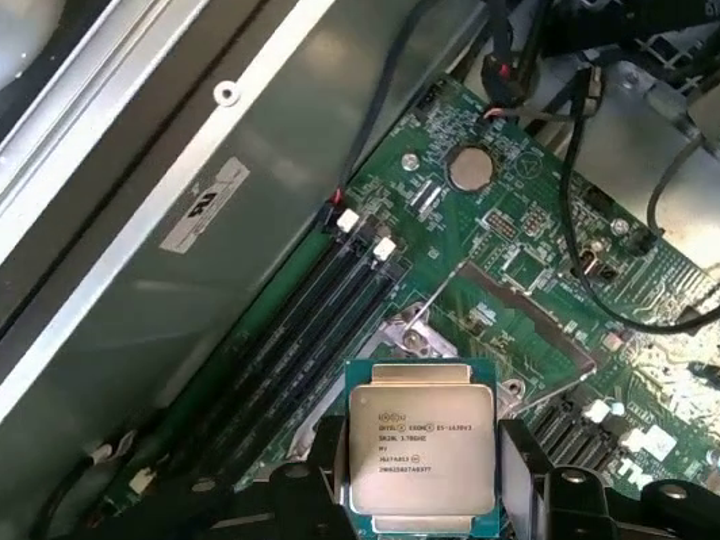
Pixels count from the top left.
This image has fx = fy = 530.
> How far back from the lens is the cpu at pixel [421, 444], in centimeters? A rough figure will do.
14
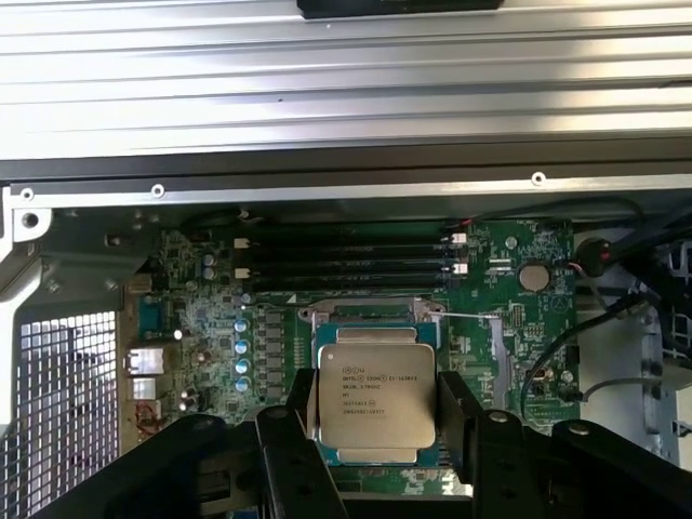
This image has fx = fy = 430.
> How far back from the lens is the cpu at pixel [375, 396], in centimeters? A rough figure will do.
14
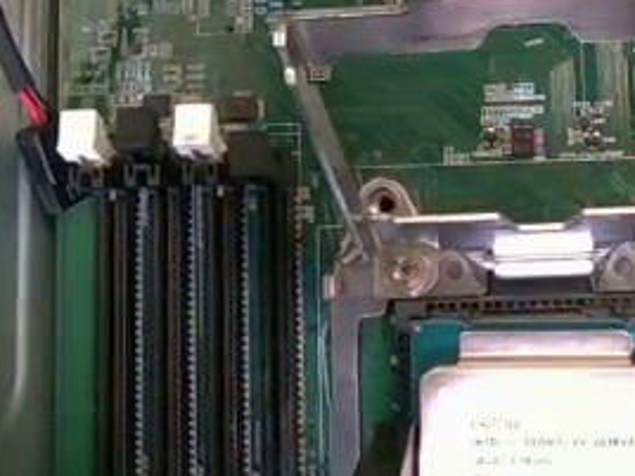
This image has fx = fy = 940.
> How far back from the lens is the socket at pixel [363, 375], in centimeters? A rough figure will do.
17
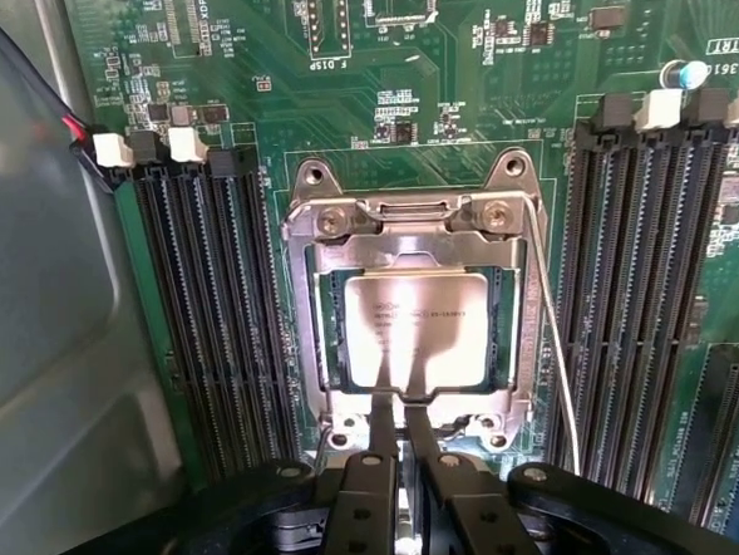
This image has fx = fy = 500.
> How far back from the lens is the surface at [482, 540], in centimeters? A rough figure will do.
8
